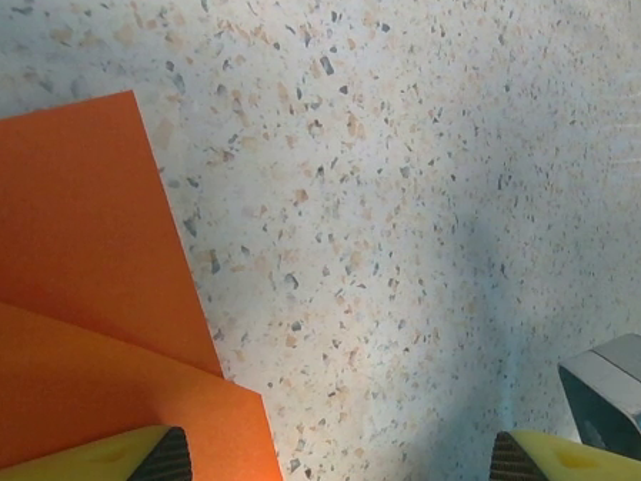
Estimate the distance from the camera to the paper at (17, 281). 8 centimetres
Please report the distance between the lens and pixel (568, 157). 26 centimetres
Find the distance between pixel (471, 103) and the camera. 19 centimetres
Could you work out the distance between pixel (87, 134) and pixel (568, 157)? 23 centimetres
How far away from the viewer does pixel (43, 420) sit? 8 centimetres
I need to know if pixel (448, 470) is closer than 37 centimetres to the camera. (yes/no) yes
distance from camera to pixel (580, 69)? 27 centimetres
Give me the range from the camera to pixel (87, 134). 9 centimetres
